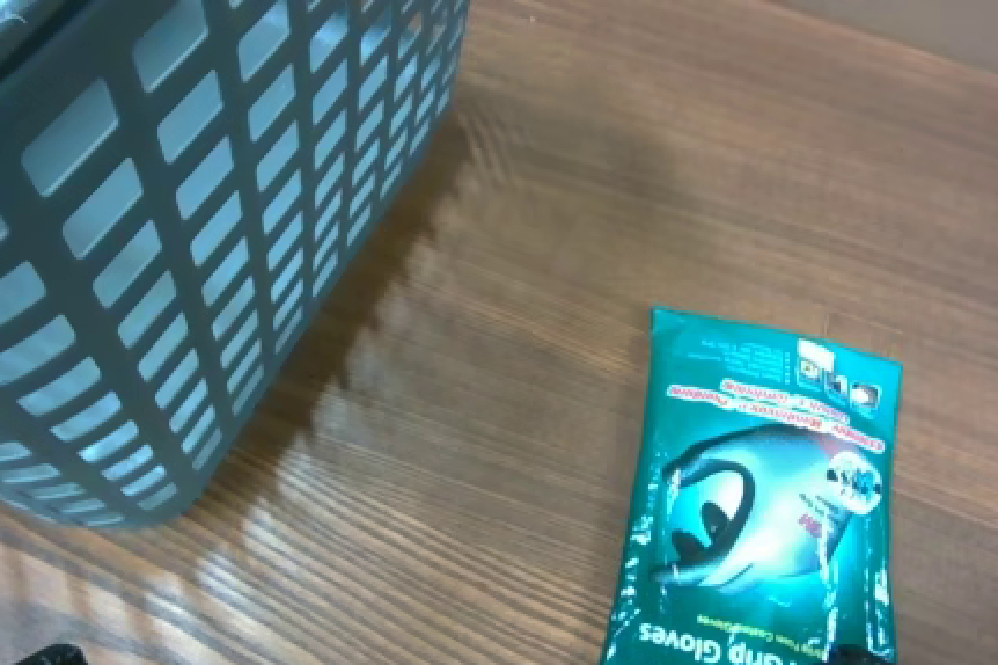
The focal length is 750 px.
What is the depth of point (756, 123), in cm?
52.1
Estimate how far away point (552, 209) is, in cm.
47.2
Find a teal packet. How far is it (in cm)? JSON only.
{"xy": [753, 578], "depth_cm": 35.5}
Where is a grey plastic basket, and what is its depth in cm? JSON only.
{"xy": [38, 246], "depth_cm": 16.5}
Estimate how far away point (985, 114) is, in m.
0.541
